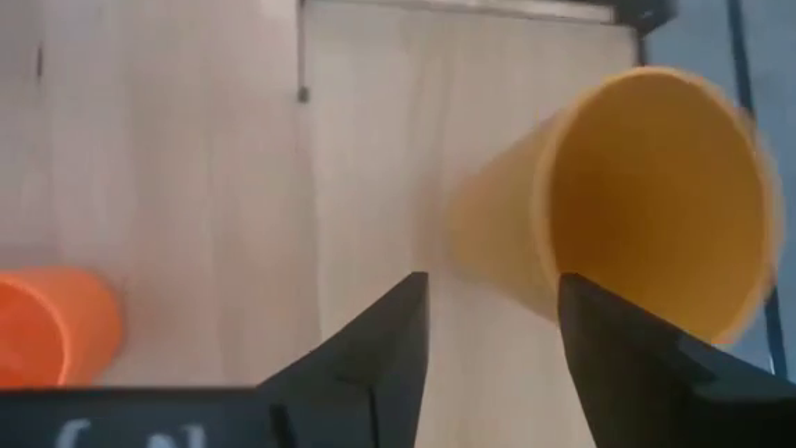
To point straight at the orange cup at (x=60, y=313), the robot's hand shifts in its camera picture down.
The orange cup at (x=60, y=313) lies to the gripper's left.
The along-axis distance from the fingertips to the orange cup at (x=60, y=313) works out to 11 centimetres.
